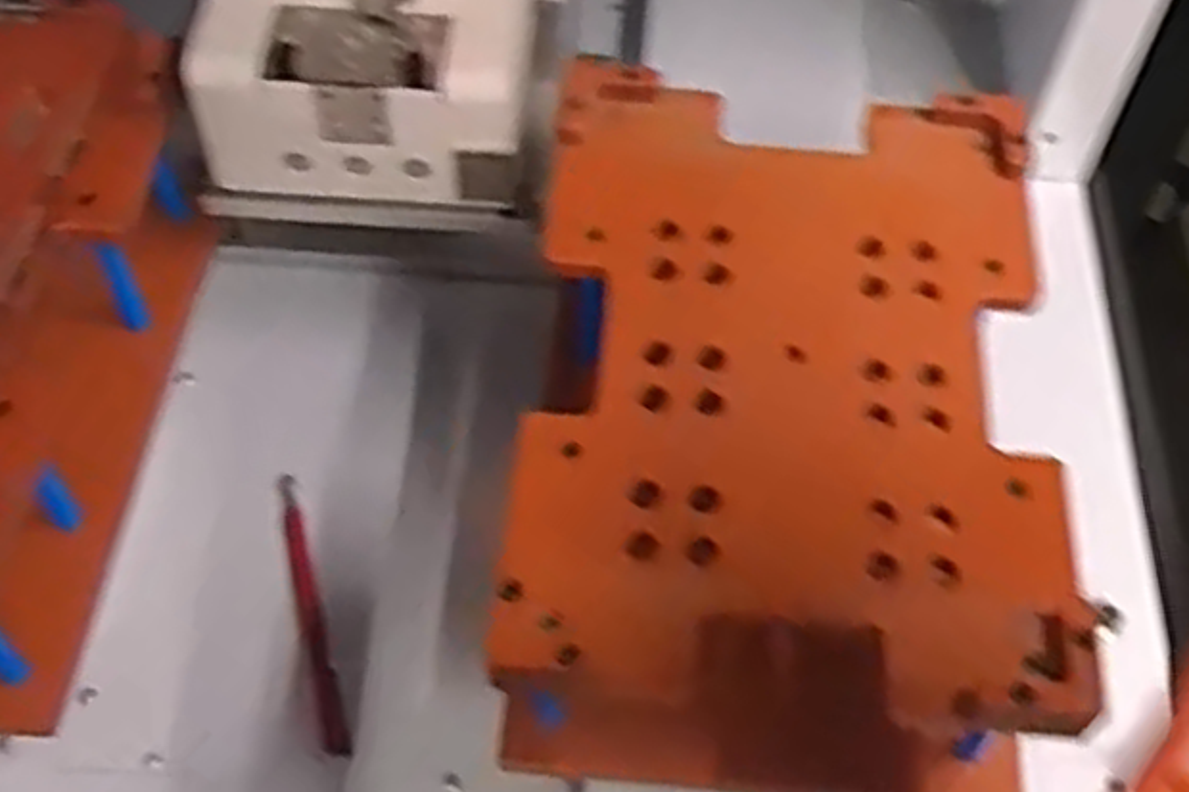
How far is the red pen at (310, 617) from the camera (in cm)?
57.4
